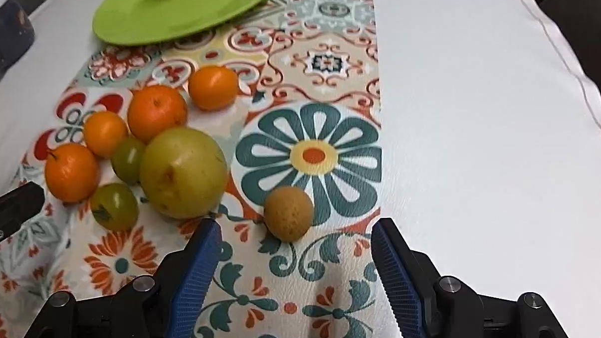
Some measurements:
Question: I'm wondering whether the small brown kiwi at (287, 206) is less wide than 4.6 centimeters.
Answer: Yes.

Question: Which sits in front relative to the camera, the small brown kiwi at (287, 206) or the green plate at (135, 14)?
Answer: The small brown kiwi.

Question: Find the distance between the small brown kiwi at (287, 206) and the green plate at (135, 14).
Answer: 11.7 inches.

